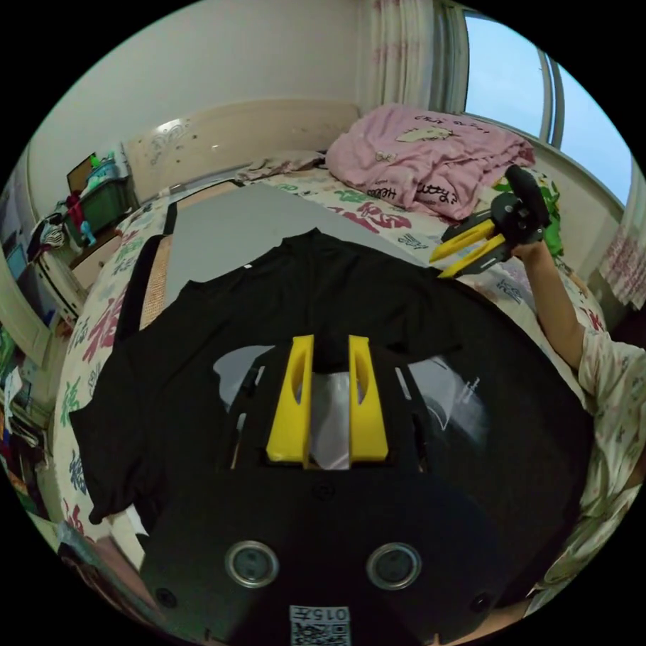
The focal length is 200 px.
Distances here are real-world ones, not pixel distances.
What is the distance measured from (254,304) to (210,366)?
0.102m

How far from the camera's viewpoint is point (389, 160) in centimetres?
55.8

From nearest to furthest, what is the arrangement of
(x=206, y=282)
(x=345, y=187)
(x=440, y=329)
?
(x=440, y=329), (x=206, y=282), (x=345, y=187)

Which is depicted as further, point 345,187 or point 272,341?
point 345,187

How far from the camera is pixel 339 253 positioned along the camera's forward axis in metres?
0.332

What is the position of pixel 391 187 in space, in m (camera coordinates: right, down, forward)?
(0.221, -0.451, 0.551)

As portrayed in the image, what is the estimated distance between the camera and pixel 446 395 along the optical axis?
0.175 meters

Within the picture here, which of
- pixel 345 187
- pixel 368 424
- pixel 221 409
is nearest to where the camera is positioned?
pixel 368 424

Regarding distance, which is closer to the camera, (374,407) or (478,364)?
(374,407)

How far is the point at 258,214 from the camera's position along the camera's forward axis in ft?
1.672

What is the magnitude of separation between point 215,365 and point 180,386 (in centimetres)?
4.9

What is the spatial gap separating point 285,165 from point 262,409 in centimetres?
128.1

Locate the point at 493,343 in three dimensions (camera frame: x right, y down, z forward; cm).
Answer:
(23.0, 2.4, 20.8)

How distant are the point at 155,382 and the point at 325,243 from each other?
0.340 m

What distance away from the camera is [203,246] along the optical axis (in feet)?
1.338

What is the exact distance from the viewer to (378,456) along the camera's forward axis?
0.057 metres

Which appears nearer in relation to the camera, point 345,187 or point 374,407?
point 374,407

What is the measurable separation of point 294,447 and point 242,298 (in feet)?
0.816

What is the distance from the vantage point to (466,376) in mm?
185

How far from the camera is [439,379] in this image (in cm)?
18.8

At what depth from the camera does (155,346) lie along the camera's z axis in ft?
0.713

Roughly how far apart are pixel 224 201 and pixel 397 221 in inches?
26.06

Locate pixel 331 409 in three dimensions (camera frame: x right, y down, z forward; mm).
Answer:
(8, 82, 177)
